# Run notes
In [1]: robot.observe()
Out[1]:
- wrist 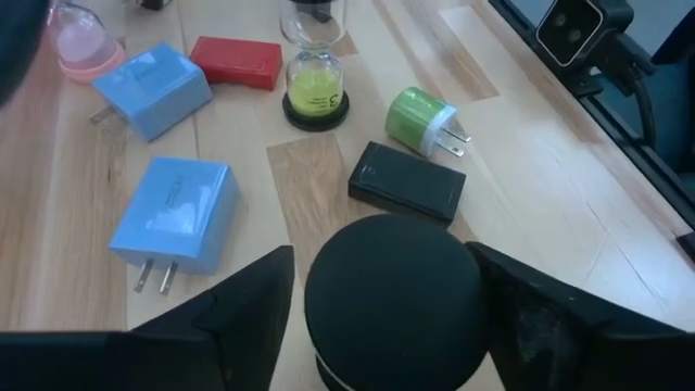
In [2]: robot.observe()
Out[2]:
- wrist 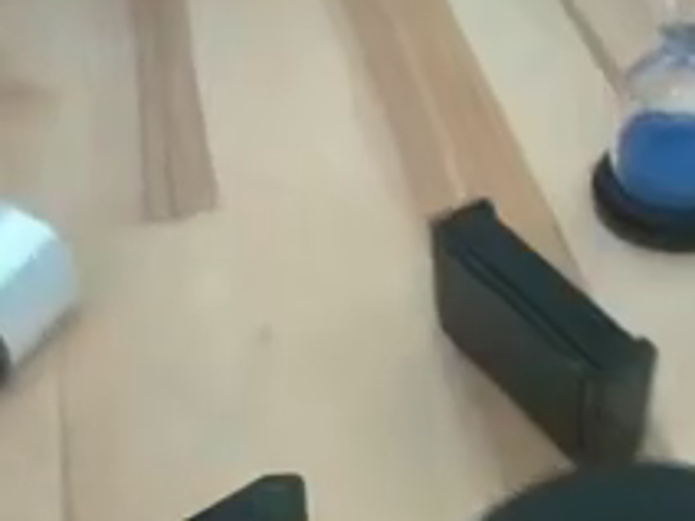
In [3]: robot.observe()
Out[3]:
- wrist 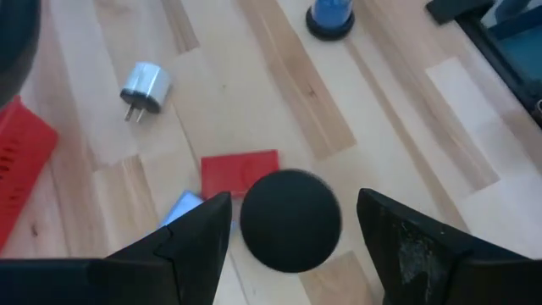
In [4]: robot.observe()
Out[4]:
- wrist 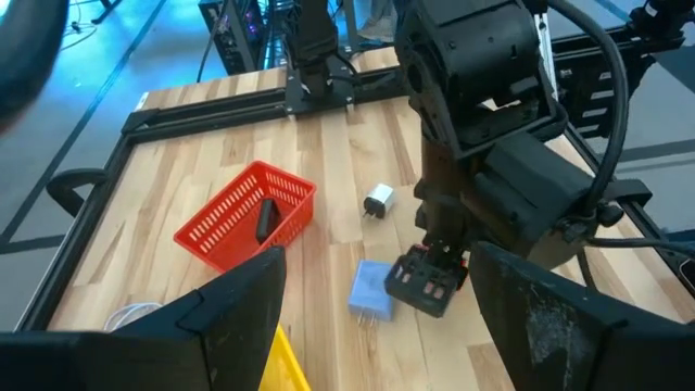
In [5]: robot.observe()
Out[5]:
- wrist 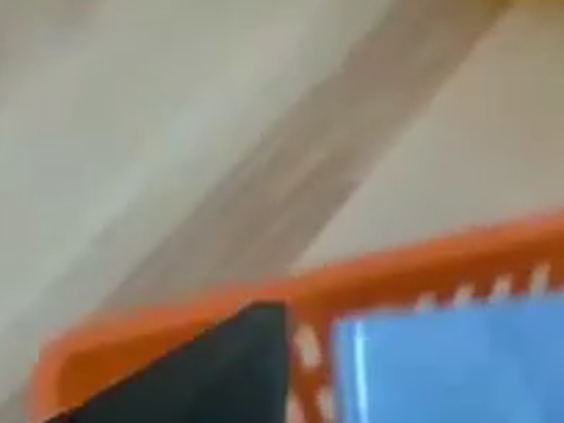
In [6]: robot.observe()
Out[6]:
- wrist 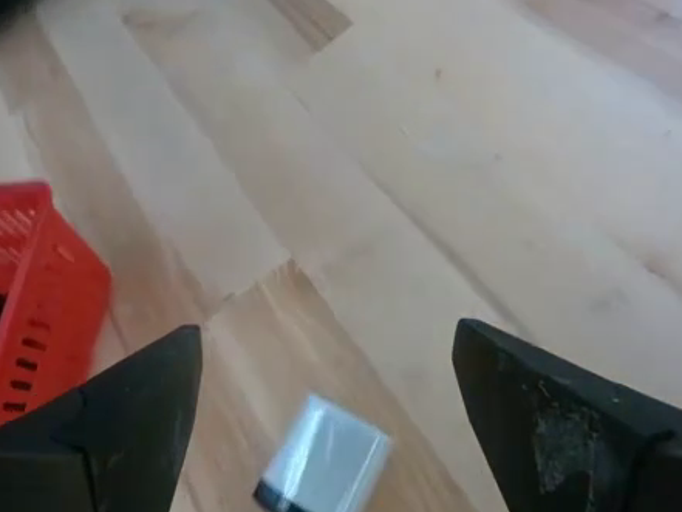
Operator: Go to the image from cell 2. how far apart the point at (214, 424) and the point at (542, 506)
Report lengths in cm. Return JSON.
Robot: {"answer_cm": 15.7}
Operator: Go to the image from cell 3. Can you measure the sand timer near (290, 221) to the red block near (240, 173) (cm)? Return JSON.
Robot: {"answer_cm": 9.9}
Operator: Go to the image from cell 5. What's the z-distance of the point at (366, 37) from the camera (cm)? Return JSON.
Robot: {"answer_cm": 23.8}
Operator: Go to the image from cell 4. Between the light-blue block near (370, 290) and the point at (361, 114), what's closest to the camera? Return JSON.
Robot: {"answer": "light-blue block near (370, 290)"}
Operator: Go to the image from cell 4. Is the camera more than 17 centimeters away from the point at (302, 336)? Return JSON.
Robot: {"answer": true}
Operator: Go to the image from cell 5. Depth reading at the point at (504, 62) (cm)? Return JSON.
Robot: {"answer_cm": 22.8}
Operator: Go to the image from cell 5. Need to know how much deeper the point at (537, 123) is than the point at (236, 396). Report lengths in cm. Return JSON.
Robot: {"answer_cm": 13.1}
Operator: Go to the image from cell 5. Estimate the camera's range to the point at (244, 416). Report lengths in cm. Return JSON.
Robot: {"answer_cm": 9.0}
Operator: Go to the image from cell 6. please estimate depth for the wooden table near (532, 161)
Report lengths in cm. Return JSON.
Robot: {"answer_cm": 18.7}
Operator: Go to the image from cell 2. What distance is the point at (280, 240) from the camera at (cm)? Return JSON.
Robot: {"answer_cm": 29.9}
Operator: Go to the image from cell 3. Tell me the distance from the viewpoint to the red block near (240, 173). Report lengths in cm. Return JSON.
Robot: {"answer_cm": 21.4}
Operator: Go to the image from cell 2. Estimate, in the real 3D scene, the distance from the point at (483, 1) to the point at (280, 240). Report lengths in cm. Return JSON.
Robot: {"answer_cm": 13.7}
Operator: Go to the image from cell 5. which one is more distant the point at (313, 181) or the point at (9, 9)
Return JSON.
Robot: {"answer": "point at (9, 9)"}
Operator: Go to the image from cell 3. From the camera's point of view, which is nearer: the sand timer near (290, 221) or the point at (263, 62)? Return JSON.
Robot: {"answer": "sand timer near (290, 221)"}
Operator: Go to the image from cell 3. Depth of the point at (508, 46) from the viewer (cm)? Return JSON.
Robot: {"answer_cm": 24.8}
